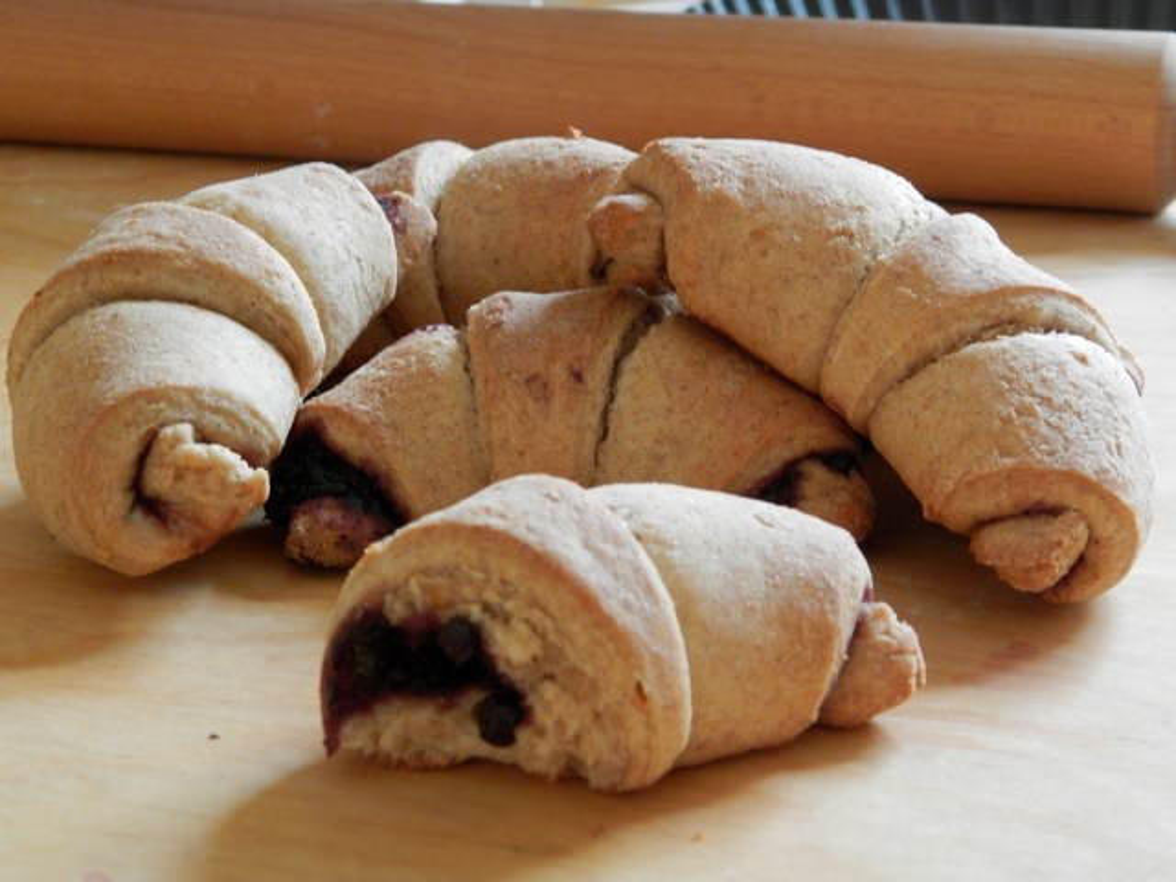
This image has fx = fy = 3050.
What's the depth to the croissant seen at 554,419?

51.6 centimeters.

